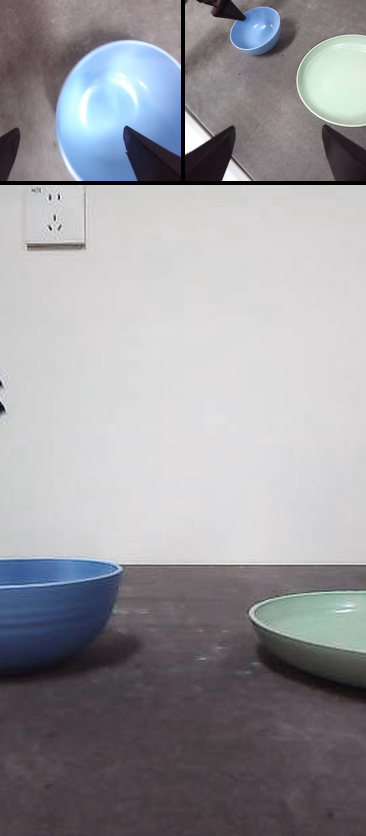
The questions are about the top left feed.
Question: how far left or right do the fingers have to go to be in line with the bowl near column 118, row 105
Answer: Something like 5.2 cm to the right.

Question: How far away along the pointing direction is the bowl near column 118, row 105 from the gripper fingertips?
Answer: Looks like 7.1 cm.

